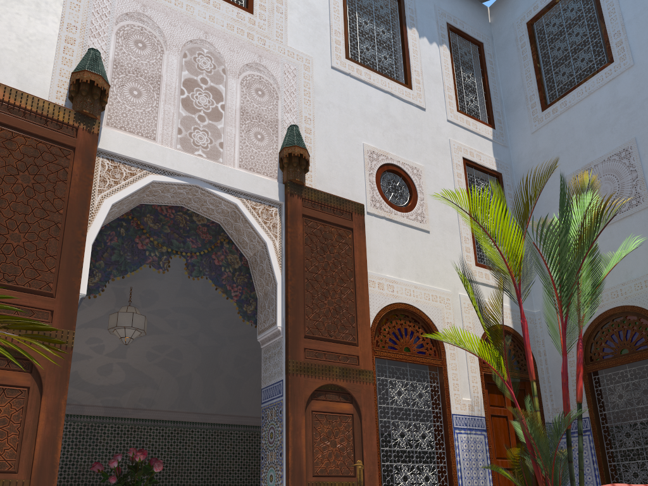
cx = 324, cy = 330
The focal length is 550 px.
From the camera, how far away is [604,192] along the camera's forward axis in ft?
13.4

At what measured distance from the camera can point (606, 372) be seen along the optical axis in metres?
6.28

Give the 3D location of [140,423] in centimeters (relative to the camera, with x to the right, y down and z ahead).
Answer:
(-160, 81, 483)

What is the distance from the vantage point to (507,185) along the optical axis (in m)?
4.75

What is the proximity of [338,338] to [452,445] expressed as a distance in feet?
3.52

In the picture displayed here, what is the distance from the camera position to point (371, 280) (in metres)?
3.60

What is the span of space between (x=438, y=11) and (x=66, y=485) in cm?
512

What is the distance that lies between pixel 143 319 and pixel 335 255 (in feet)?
5.30

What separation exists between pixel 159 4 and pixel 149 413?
317 cm

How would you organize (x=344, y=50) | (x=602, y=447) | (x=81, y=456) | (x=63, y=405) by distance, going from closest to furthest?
(x=63, y=405) → (x=602, y=447) → (x=344, y=50) → (x=81, y=456)

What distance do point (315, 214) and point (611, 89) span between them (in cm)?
258

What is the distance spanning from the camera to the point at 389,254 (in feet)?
12.3

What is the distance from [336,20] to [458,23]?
1.53 m

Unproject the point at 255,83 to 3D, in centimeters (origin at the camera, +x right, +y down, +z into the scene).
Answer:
(-43, -158, 354)

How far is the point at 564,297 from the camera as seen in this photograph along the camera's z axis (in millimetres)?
3182

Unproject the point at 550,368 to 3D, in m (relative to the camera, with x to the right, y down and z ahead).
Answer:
(1.74, 0.29, 4.26)

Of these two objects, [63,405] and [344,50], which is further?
[344,50]

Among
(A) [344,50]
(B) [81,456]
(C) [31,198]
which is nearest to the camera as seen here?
(C) [31,198]

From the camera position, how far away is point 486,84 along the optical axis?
16.5 feet

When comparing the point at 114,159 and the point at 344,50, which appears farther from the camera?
the point at 344,50

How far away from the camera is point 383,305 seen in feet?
11.8

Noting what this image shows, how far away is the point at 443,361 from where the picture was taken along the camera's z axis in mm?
3750

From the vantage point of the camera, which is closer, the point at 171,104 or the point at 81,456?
the point at 171,104
